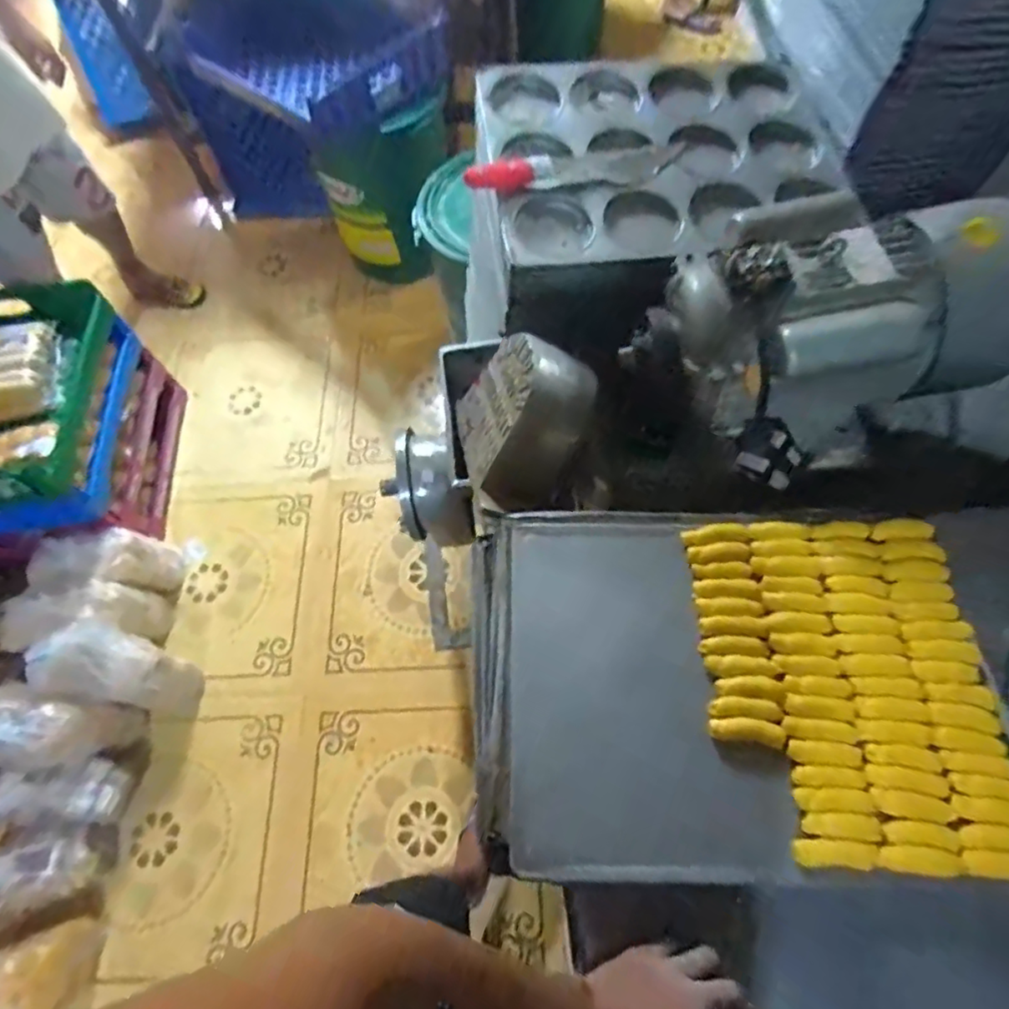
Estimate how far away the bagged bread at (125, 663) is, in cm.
125.0
